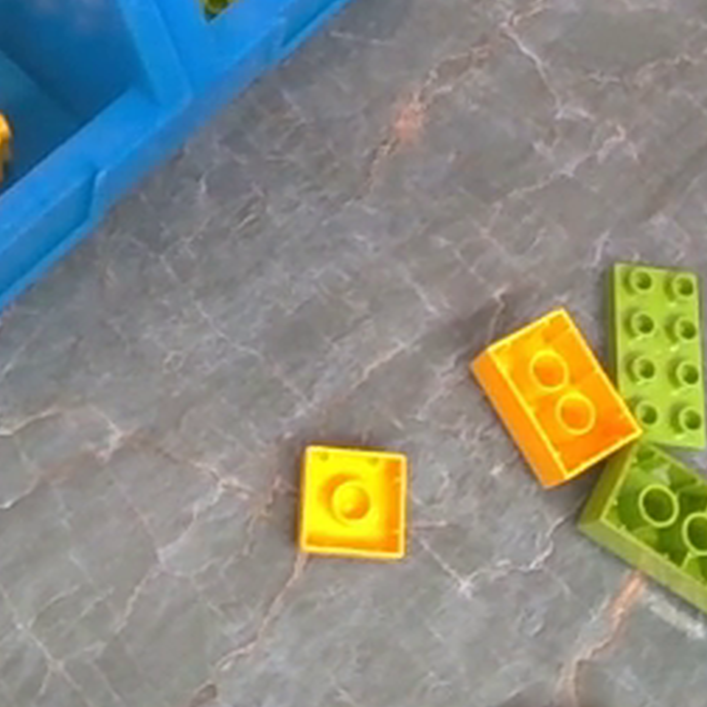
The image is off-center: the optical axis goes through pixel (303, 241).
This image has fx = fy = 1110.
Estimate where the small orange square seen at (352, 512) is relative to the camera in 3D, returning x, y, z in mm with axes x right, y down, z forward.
(15, 84, 342)
